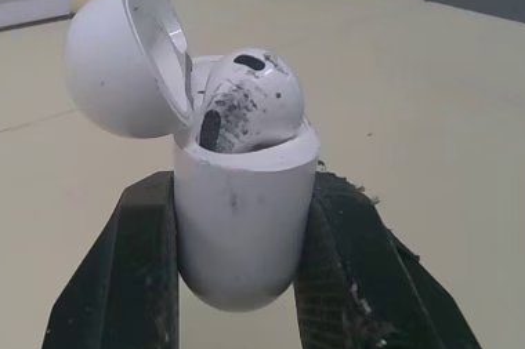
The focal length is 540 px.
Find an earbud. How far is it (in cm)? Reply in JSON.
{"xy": [253, 98], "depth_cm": 7.1}
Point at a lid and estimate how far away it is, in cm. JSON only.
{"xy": [127, 60], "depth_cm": 6.7}
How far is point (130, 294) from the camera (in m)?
0.06
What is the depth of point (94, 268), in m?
0.07
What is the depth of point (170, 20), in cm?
8.0
